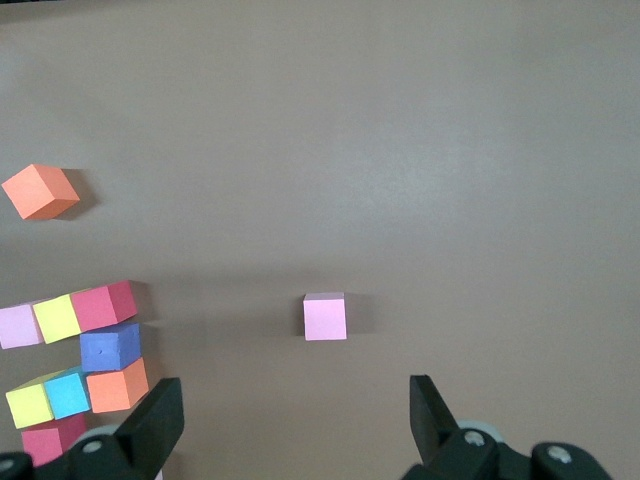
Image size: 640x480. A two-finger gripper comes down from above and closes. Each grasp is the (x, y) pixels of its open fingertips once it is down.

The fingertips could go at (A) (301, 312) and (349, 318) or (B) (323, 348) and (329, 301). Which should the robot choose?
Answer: A

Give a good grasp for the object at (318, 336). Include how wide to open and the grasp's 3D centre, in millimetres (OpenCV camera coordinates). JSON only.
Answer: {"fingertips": [[300, 315], [351, 313]], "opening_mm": 78, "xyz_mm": [6, 111, 592]}

